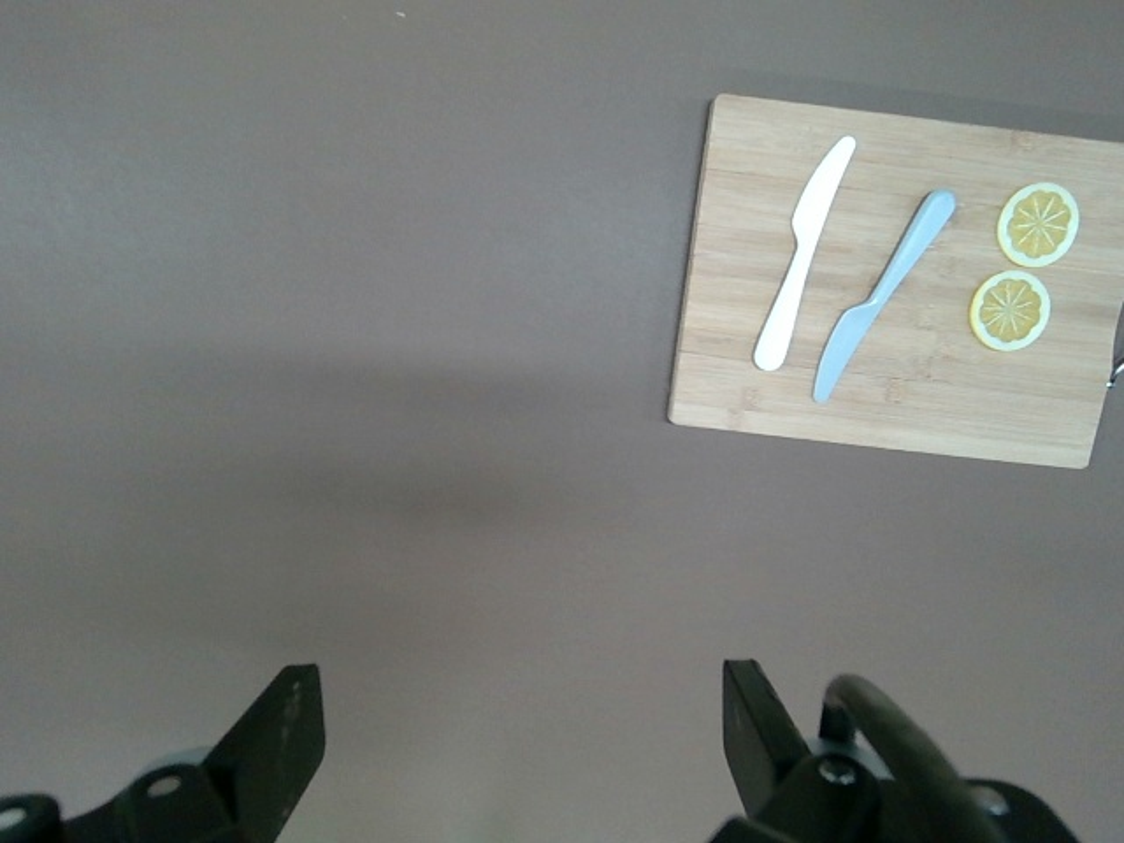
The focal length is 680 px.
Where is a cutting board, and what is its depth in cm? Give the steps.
Pixel: (922, 387)
Edges: (885, 446), (925, 120)
Apparent size = sqrt((925 - 885)^2 + (446 - 120)^2) = 328 px
True size ≈ 23.8 cm
Depth = focal length * true size / apparent size = 680 * 23.8 / 328 = 49.3 cm
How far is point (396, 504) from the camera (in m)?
0.538
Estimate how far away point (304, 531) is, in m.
0.541
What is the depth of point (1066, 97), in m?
0.490
